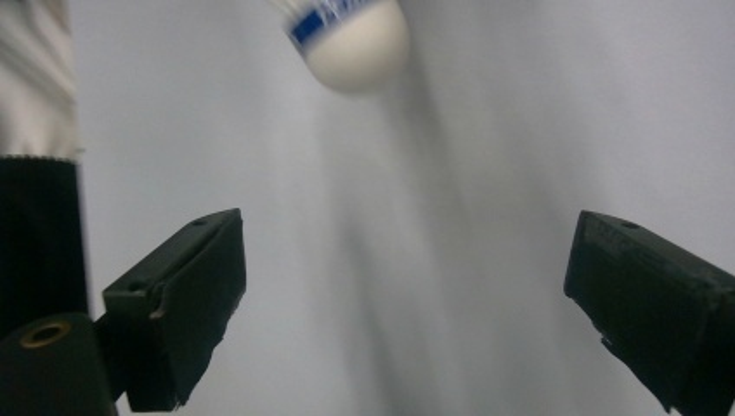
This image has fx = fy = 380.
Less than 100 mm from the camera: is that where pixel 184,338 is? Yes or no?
Yes

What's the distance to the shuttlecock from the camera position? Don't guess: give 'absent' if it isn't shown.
81 mm

